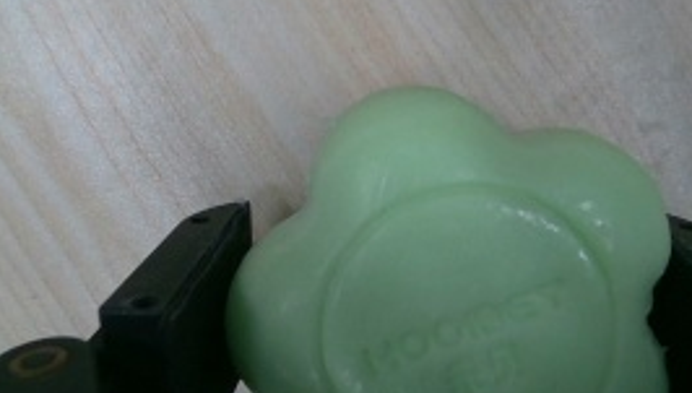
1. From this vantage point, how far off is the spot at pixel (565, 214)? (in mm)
67 millimetres.
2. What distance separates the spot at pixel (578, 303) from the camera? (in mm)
66 millimetres.
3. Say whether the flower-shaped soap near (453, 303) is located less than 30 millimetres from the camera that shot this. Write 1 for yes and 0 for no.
0
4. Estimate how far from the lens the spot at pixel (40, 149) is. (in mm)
111 millimetres.
